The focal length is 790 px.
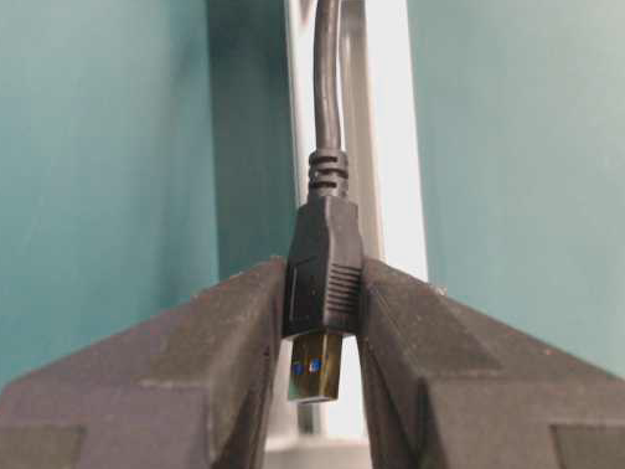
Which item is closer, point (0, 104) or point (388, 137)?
point (388, 137)

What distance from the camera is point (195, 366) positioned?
0.284ft

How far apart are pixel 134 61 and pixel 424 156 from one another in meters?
0.086

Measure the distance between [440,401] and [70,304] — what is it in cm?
15.2

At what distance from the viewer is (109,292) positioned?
209 millimetres

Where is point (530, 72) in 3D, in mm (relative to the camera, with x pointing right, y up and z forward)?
(63, 47, 230)

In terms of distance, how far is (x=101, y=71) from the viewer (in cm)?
21.9

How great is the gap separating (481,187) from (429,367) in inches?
5.68

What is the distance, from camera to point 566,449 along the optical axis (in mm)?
71

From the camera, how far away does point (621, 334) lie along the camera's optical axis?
21.9cm

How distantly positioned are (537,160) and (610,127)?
2.4 cm

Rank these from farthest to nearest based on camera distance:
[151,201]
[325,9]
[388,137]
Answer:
[151,201] > [388,137] > [325,9]

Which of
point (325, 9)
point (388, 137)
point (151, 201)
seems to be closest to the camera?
point (325, 9)

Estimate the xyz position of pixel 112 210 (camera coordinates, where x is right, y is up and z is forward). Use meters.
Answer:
(-0.054, 0.007, 0.213)

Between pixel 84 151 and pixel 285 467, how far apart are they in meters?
0.101

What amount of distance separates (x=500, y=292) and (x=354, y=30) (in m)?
0.081

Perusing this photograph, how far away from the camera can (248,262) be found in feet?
0.701

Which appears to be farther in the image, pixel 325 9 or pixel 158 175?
pixel 158 175

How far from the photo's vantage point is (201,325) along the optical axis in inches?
4.06

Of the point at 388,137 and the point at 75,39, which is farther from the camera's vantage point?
the point at 75,39

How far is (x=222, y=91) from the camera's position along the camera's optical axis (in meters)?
0.221

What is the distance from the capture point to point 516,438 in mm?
72

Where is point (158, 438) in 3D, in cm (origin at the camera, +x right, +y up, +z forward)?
(-1.4, -1.9, 7.2)
